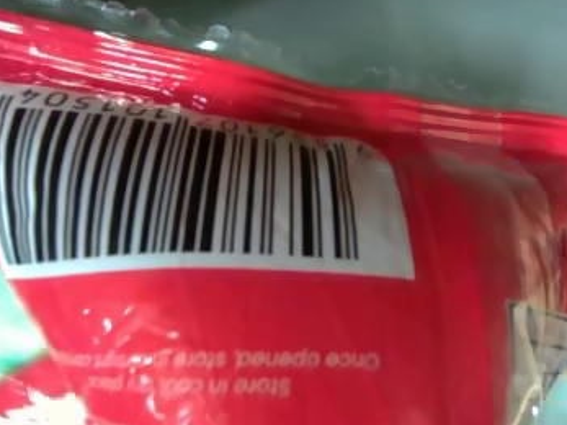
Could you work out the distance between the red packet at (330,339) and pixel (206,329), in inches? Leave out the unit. 0.5
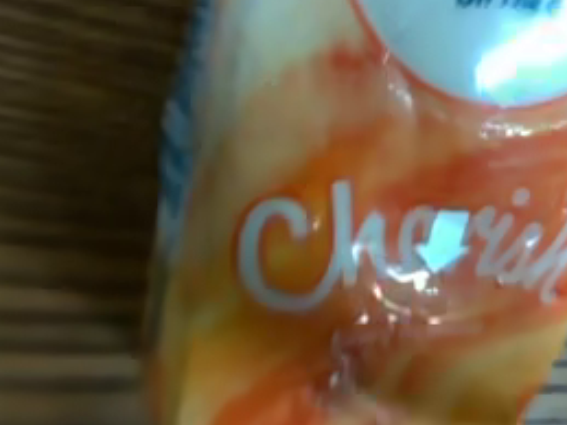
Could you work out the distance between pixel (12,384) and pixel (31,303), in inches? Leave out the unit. 0.5
